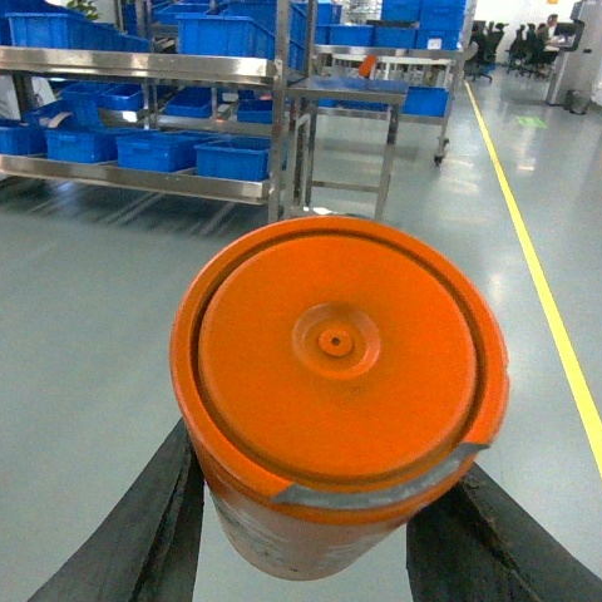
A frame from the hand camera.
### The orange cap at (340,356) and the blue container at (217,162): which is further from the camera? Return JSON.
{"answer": "blue container"}

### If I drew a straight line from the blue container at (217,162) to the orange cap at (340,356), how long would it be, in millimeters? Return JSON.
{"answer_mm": 2433}

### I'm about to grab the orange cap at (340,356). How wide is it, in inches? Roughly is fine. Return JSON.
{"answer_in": 2}

